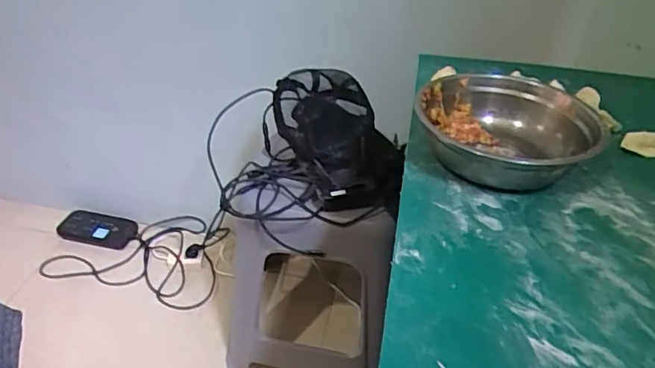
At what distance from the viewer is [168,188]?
1400 millimetres

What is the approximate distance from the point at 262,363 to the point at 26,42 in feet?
3.415

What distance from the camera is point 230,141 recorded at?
103.7 cm

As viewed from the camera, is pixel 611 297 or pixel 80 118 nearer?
pixel 611 297

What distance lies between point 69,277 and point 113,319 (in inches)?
6.89

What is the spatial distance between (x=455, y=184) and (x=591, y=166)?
175mm

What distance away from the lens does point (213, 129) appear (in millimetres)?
1045

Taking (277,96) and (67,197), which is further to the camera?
(67,197)

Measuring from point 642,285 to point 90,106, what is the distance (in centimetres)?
129.4

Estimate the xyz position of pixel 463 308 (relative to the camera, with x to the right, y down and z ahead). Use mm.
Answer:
(110, 101, 411)

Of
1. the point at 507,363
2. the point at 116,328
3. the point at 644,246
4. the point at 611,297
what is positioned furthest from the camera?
the point at 116,328

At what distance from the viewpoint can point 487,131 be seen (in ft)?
2.062

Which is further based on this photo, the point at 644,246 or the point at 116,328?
the point at 116,328

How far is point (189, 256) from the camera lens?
1.344 metres

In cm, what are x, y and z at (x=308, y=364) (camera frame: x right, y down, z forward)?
(-4.0, 37.6, 105.6)

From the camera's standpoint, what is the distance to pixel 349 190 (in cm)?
85.5

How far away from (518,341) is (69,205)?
4.594ft

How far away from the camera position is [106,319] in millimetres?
1221

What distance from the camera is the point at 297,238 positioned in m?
0.891

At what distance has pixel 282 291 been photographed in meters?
1.325

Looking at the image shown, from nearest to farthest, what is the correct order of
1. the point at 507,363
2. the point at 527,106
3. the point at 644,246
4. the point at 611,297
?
the point at 507,363 < the point at 611,297 < the point at 644,246 < the point at 527,106

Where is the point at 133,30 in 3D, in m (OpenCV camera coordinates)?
(-0.466, -0.368, 1.218)

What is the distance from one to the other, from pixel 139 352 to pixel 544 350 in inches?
40.25
